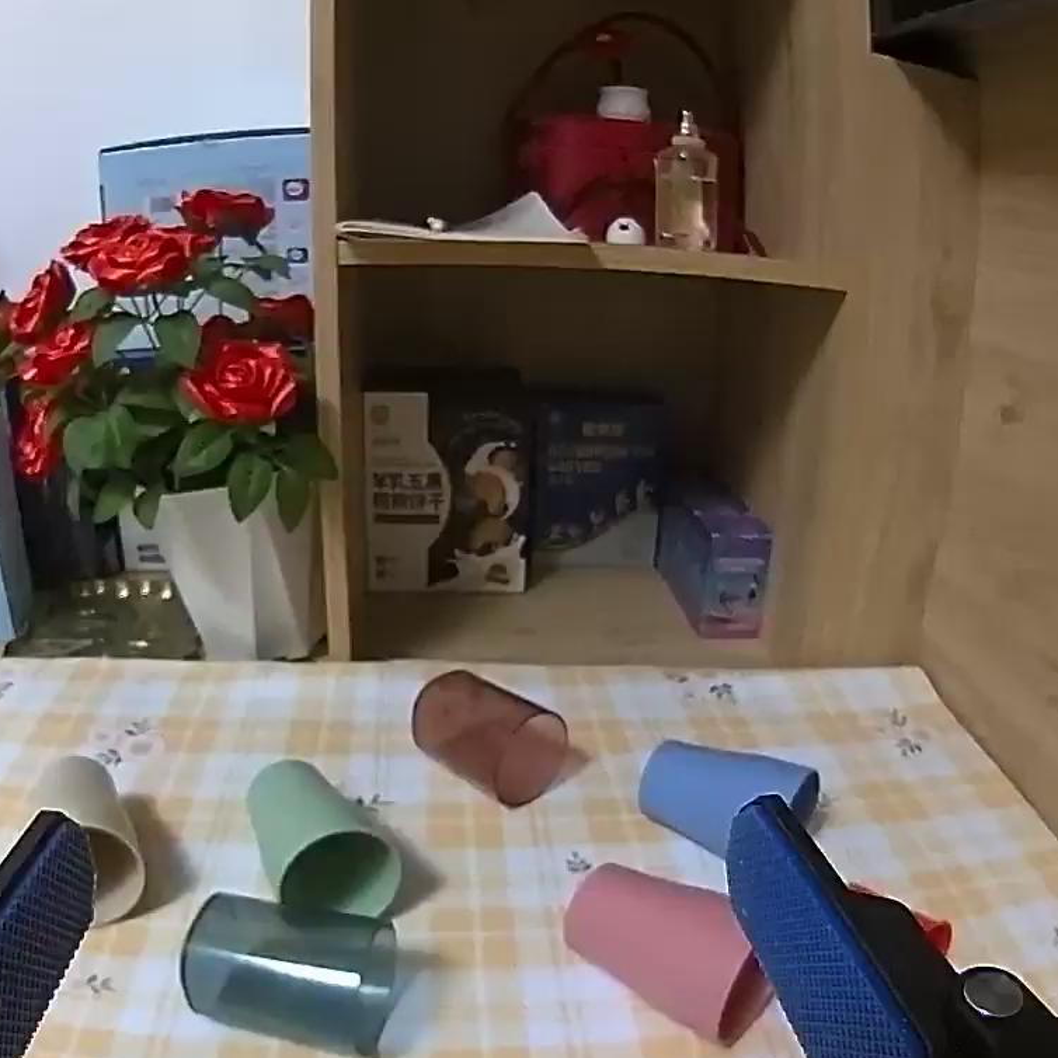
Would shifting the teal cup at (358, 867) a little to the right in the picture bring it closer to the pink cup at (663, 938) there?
yes
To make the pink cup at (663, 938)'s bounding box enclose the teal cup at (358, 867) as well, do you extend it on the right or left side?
left
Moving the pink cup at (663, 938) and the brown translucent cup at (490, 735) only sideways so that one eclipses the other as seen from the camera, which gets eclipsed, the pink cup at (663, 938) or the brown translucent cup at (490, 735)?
the brown translucent cup
